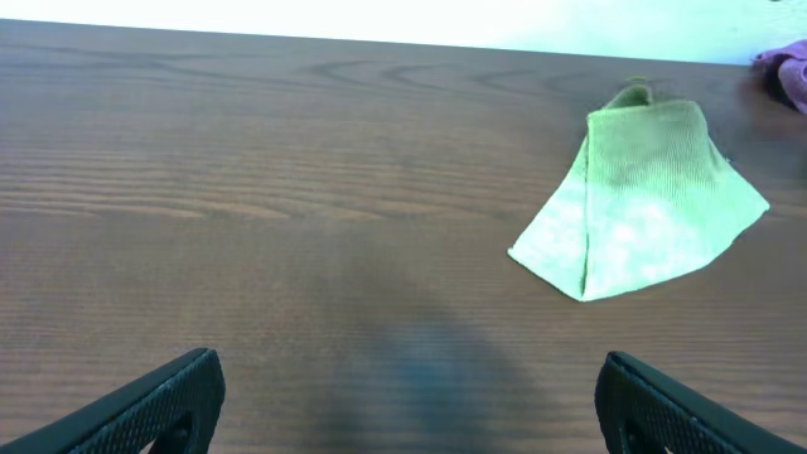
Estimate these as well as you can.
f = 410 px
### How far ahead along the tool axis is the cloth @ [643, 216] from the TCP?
around 25.1 cm

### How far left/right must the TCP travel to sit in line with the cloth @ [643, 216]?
right: 20.6 cm

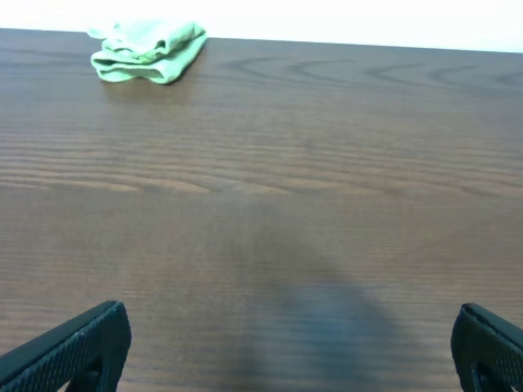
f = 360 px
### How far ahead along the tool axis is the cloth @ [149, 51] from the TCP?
around 39.2 cm

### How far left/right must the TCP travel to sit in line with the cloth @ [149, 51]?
left: 16.9 cm

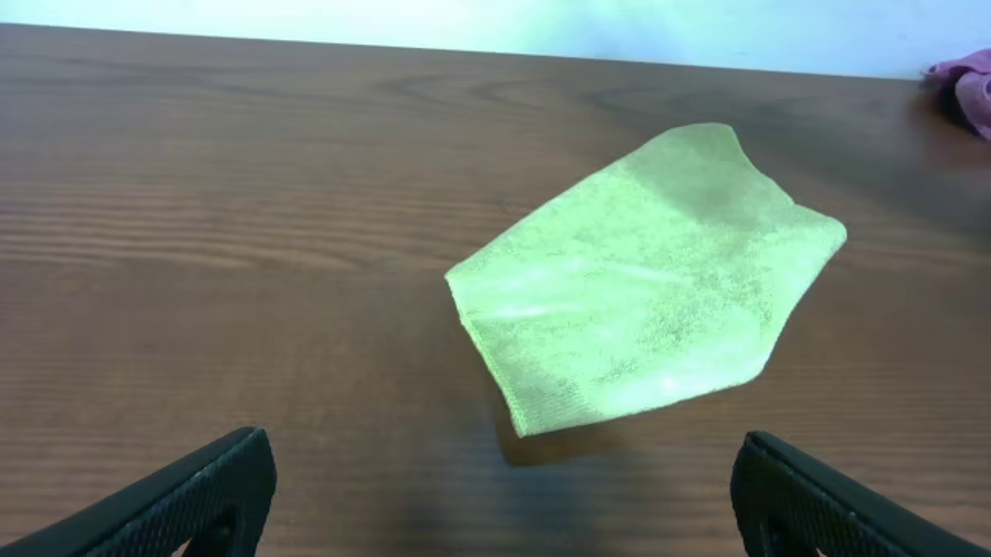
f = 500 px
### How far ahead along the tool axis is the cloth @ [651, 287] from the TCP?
around 21.6 cm

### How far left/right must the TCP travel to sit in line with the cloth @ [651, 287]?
right: 9.7 cm

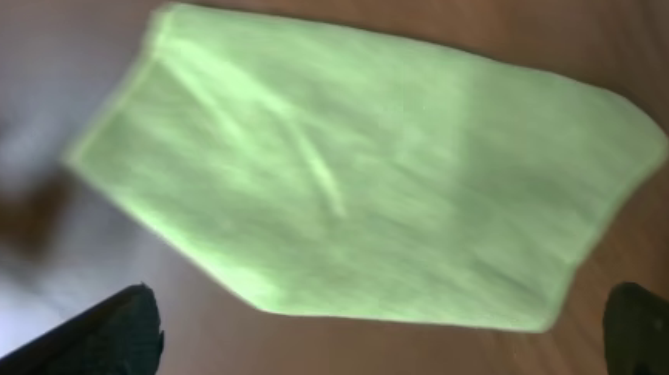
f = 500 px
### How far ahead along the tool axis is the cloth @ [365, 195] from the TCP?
around 20.0 cm

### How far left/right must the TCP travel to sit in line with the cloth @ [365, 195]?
left: 0.7 cm

